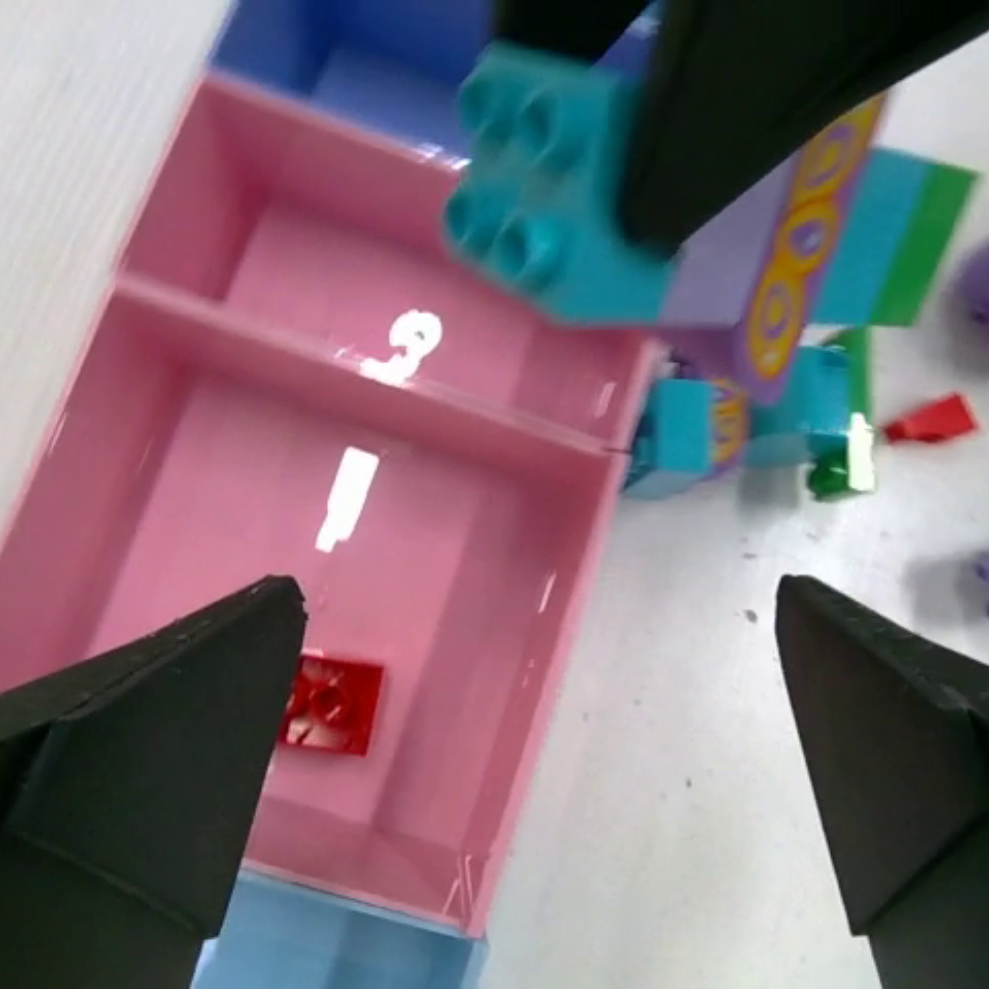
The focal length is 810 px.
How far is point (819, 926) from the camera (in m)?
0.316
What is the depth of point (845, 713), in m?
0.115
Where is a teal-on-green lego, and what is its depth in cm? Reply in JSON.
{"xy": [528, 217], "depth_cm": 10.6}
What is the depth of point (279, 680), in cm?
14.0
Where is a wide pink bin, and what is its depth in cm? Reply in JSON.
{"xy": [303, 400], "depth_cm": 30.8}
